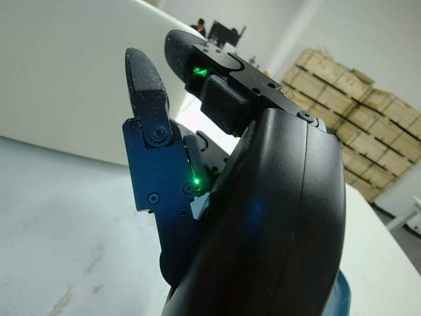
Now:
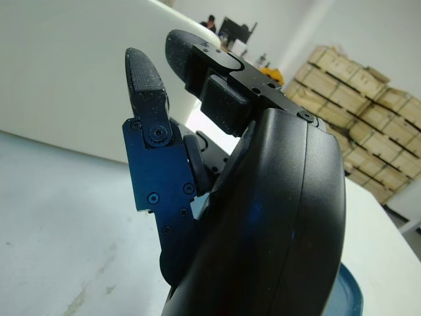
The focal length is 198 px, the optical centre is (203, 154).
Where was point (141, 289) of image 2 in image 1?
[129, 288]
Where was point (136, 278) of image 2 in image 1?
[124, 277]
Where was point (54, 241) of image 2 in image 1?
[39, 242]
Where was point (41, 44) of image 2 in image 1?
[25, 43]
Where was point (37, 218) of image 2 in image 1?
[21, 218]
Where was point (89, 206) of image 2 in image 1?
[76, 206]
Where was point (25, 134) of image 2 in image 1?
[10, 135]
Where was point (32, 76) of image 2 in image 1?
[16, 75]
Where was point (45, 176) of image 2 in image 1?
[30, 177]
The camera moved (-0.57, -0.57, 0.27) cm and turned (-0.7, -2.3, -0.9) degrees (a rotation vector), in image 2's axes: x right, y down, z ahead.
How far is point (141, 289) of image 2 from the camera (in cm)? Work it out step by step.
In image 1: (129, 288)
Lens distortion: small
Corrected for the turn = (129, 288) rotated by (0.7, 2.3, 0.9) degrees = (136, 282)
Disparity in y = 282 - 289 = -7 px, too small to triangulate
Depth by eye: about 19.8 cm
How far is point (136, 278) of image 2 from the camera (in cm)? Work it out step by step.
In image 1: (124, 277)
Lens distortion: small
Corrected for the turn = (124, 277) rotated by (0.7, 2.3, 0.9) degrees = (132, 271)
Disparity in y = 271 - 278 = -7 px, too small to triangulate
Depth by eye: about 20.2 cm
